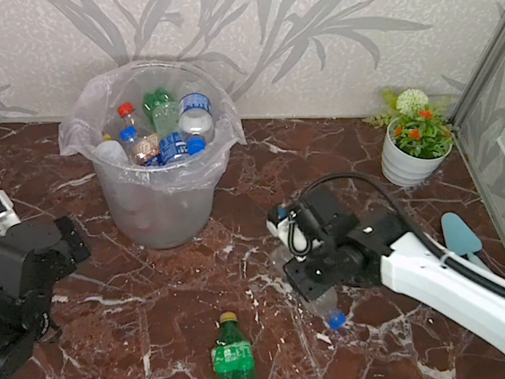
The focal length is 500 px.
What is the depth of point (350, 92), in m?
1.215
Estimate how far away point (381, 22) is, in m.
1.065
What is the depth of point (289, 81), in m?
1.194
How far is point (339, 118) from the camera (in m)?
1.251
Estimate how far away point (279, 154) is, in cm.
116.4
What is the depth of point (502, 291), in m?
0.486
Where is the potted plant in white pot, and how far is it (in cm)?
(419, 138), 98.9 cm
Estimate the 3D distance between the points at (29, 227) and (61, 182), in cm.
58.1
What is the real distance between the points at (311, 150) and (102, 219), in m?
0.507
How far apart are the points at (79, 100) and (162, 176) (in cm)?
22.1
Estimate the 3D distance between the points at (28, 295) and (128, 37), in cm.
70.6
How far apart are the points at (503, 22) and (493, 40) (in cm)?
4.9
